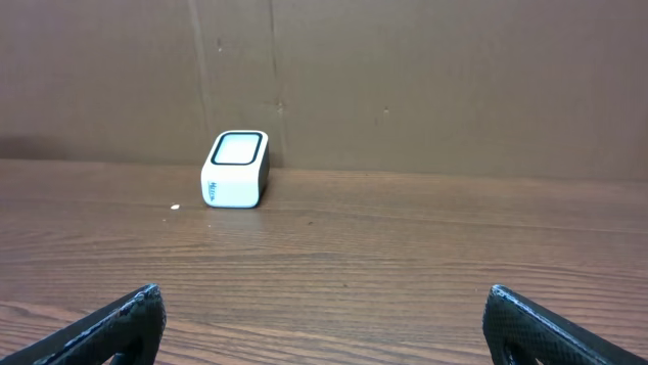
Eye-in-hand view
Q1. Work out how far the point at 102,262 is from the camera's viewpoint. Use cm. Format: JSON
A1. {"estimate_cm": 40.0}

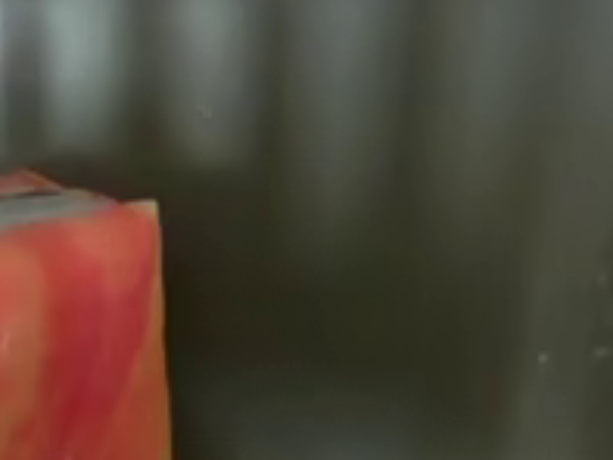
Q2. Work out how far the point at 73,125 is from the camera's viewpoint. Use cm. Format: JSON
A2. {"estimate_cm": 11.1}

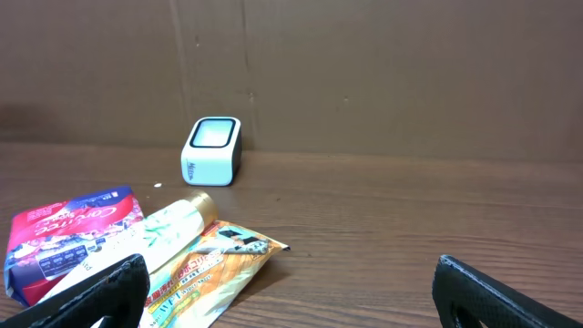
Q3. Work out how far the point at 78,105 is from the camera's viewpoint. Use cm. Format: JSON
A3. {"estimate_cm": 68.1}

